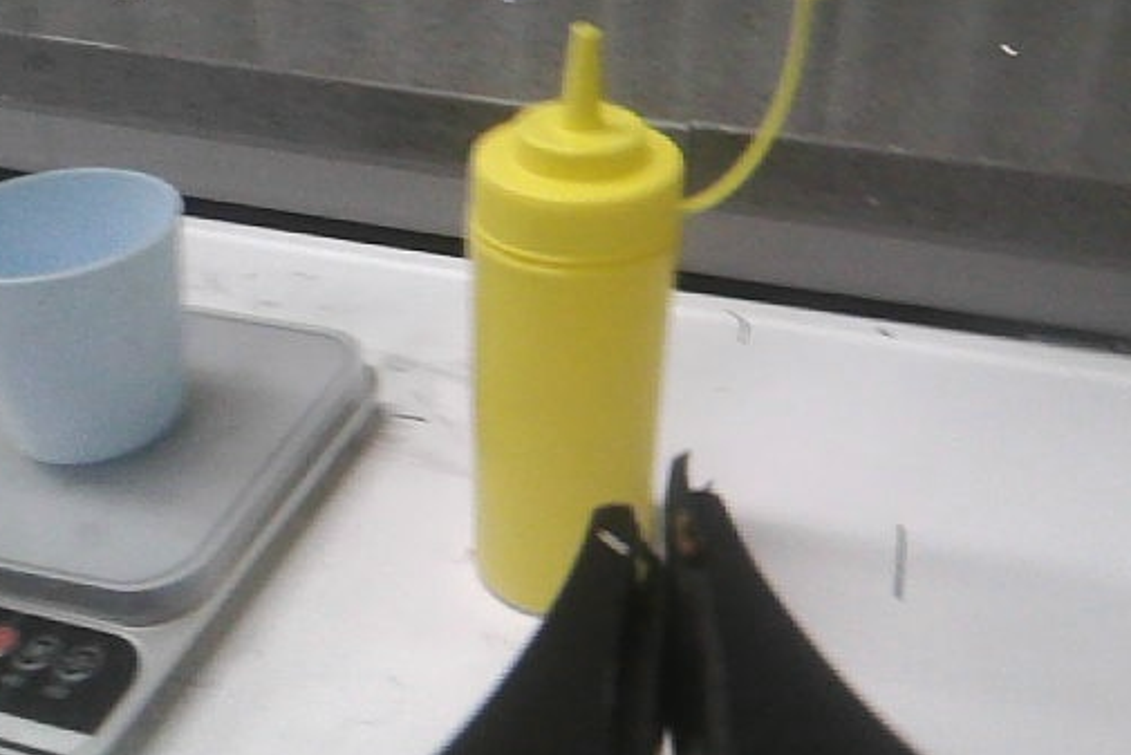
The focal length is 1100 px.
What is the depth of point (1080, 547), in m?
0.422
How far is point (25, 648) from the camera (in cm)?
33.5
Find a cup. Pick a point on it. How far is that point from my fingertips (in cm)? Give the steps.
Where the fingertips would meet: at (668, 586), depth ≈ 11.7 cm
Cup: at (97, 393), depth ≈ 35.8 cm
Forward = object depth - fingertip depth = 35.8 - 11.7 = 24.1 cm
Right of the fingertips ≈ -17.8 cm
Down from the fingertips ≈ 0.3 cm
Straight-line distance = √(forward² + right² + down²) = √(24.1² + (-17.8)² + 0.3²) = 30.0 cm
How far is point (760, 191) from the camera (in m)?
0.524
